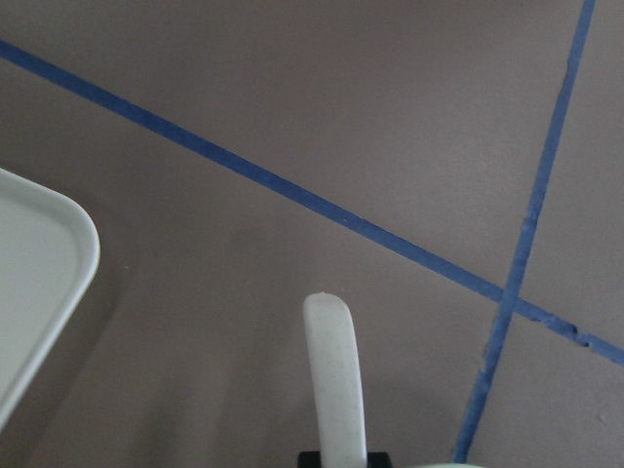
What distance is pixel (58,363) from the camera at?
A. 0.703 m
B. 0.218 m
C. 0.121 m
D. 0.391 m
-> B. 0.218 m
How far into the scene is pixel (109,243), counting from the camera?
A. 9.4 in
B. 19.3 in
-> A. 9.4 in
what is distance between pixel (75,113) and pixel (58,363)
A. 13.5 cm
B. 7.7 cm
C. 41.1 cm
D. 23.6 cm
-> A. 13.5 cm
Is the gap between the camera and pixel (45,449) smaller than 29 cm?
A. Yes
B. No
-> A. Yes
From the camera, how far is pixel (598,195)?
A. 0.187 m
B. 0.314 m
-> B. 0.314 m
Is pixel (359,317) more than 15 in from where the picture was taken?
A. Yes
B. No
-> B. No
